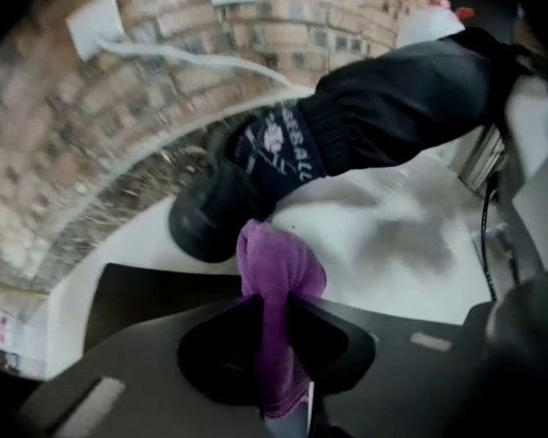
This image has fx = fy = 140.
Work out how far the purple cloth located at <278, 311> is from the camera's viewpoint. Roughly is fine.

0.09 metres

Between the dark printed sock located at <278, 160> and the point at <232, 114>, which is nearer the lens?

the dark printed sock located at <278, 160>

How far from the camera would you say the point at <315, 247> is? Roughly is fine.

0.19 metres

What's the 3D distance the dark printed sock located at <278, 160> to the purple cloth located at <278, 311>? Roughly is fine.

0.12 metres

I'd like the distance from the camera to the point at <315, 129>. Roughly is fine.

0.11 metres

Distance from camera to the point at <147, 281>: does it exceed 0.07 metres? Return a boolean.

true

